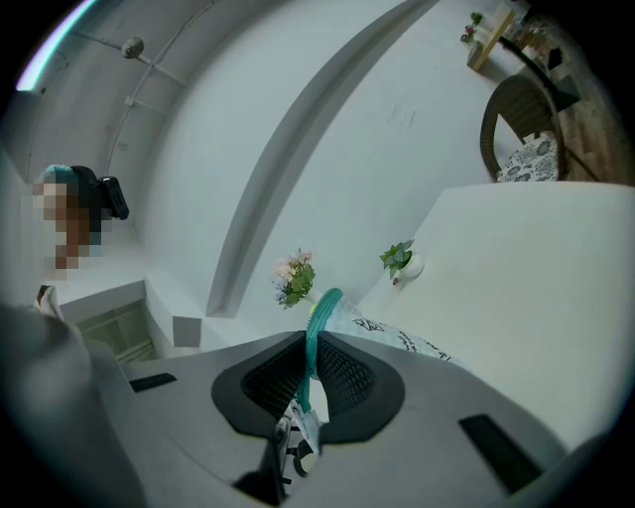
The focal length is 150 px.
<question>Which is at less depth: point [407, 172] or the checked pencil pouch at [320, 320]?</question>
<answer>checked pencil pouch at [320, 320]</answer>
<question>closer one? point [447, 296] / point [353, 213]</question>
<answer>point [447, 296]</answer>
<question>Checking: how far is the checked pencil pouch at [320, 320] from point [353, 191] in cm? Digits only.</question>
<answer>68.0</answer>
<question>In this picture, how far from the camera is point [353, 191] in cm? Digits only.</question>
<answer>66.0</answer>
